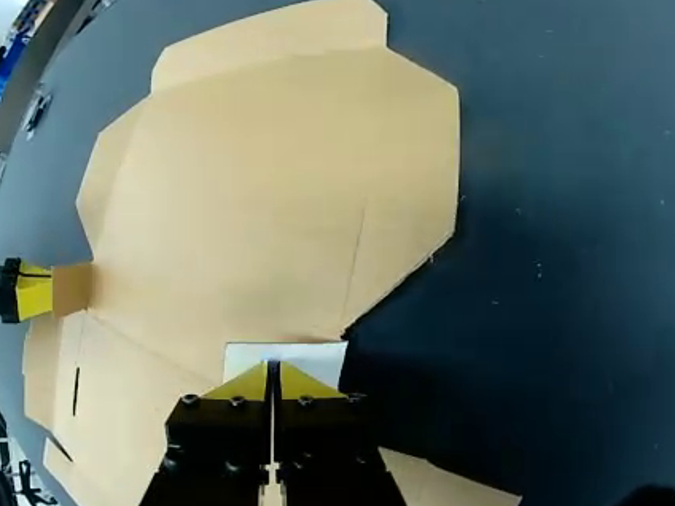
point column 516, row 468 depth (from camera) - 0.093m
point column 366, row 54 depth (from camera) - 0.149m
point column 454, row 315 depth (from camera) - 0.115m
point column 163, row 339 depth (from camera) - 0.159m
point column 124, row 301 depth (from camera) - 0.176m
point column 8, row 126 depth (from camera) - 0.931m
